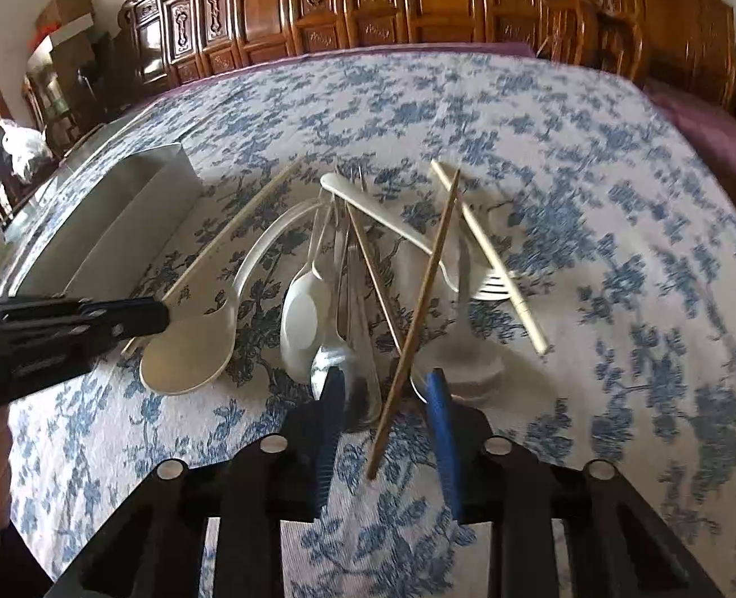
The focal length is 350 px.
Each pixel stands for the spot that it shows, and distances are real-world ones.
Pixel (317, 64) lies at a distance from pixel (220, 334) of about 577 millimetres.
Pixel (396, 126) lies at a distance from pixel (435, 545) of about 345 millimetres.
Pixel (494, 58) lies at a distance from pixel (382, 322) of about 537 millimetres.
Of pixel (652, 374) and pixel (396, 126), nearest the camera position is pixel (652, 374).
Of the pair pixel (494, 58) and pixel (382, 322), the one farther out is pixel (494, 58).
